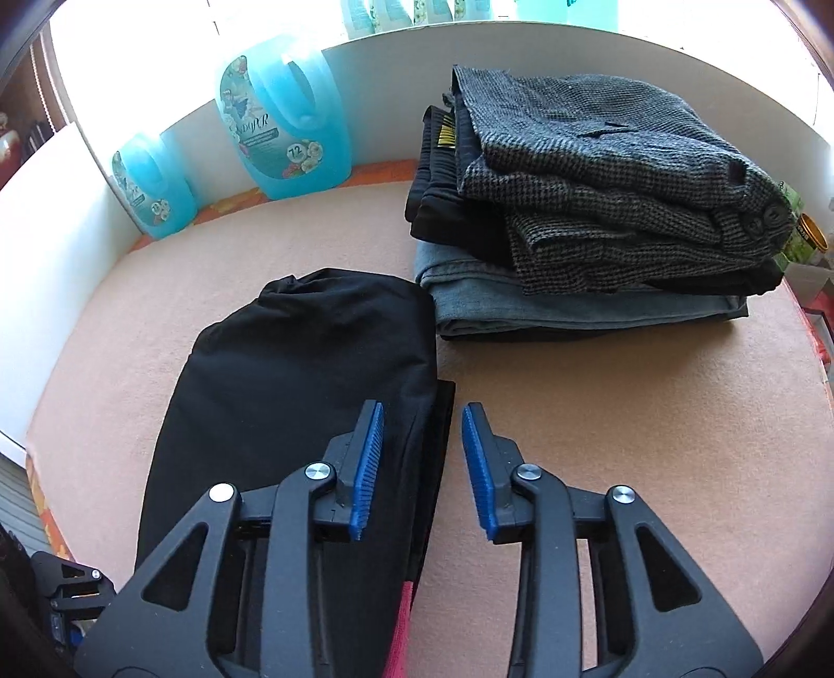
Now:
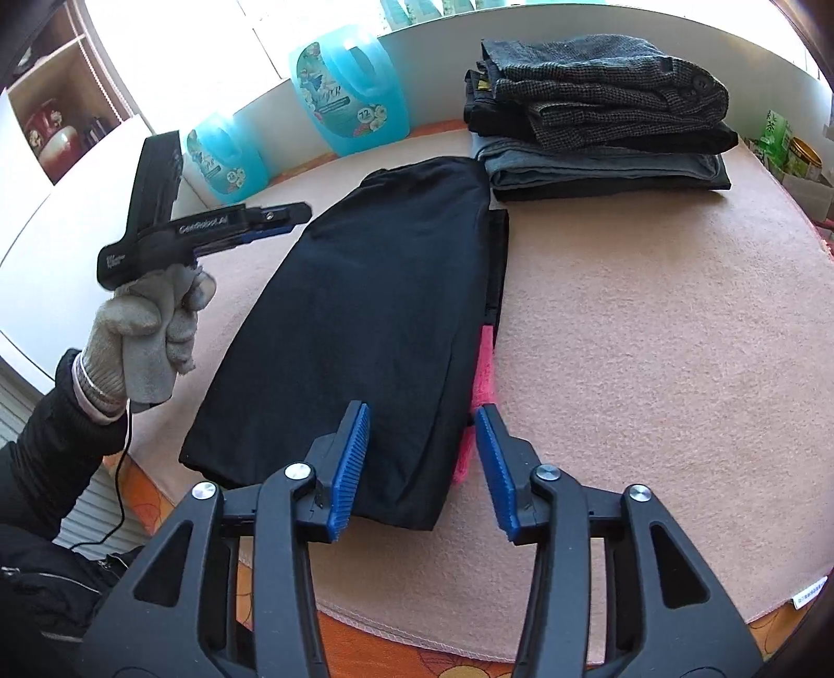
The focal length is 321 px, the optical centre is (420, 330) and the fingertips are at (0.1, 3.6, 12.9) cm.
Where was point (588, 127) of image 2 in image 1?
[601, 268]
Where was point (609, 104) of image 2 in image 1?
[643, 233]
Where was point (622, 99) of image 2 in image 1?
[664, 228]
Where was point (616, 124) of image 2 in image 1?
[643, 267]
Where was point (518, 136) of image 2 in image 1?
[486, 255]
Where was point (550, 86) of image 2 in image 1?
[558, 194]
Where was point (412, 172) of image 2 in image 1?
[324, 306]
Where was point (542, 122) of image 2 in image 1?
[532, 258]
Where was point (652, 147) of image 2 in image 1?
[675, 288]
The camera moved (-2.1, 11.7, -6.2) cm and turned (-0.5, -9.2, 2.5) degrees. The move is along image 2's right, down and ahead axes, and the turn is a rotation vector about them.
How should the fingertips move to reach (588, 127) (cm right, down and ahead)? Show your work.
Same point in image 1: (601, 268)
Lens distortion: too large to triangulate
Depth: about 18.0 cm
Right of the camera: about 12.6 cm
Down from the camera: about -15.3 cm
Offset = (right, down, depth) - fingertips = (12.6, -15.3, 18.0) - (0.1, 3.6, 12.9) = (12.5, -18.9, 5.1) cm
Between the fingers? no
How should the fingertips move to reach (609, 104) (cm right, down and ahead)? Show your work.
Same point in image 1: (643, 233)
Lens distortion: too large to triangulate
Depth: about 16.1 cm
Right of the camera: about 14.0 cm
Down from the camera: about -16.8 cm
Offset = (right, down, depth) - fingertips = (14.0, -16.8, 16.1) - (0.1, 3.6, 12.9) = (13.9, -20.4, 3.2) cm
Between the fingers? no
